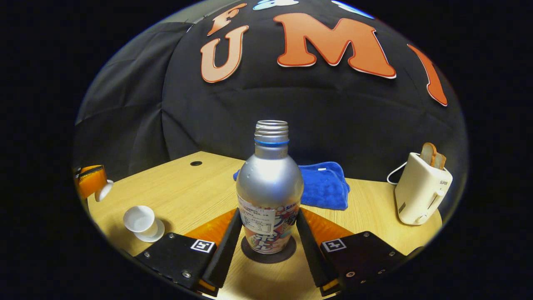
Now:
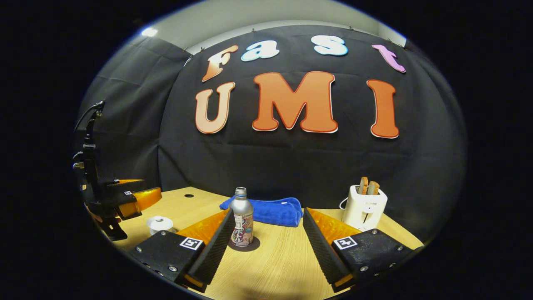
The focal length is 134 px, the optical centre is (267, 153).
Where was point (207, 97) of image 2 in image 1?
[214, 46]
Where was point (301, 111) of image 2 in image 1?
[346, 48]
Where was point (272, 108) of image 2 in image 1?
[305, 43]
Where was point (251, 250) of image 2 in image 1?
[282, 260]
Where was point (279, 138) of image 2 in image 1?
[318, 77]
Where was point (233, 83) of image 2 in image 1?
[246, 26]
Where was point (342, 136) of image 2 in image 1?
[401, 87]
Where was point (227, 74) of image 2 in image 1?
[237, 22]
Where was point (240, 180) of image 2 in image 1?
hidden
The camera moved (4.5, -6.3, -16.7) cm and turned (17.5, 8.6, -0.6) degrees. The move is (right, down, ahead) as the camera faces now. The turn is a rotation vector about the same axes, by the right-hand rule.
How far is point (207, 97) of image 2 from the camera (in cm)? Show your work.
In image 1: (214, 46)
Lens distortion: too large to triangulate
Depth by eye ≈ 64.6 cm
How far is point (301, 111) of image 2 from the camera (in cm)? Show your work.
In image 1: (346, 48)
Lens distortion: too large to triangulate
Depth by eye ≈ 47.3 cm
